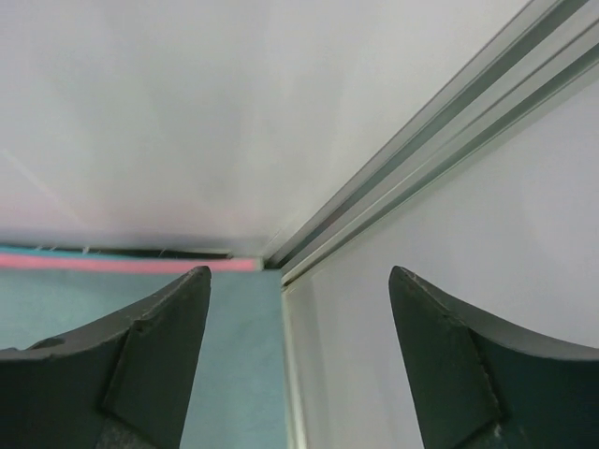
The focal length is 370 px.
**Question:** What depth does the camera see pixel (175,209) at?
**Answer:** 27 cm

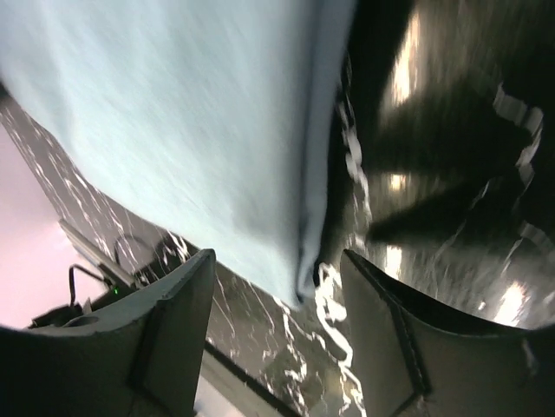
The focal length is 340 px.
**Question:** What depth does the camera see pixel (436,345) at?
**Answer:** 6 cm

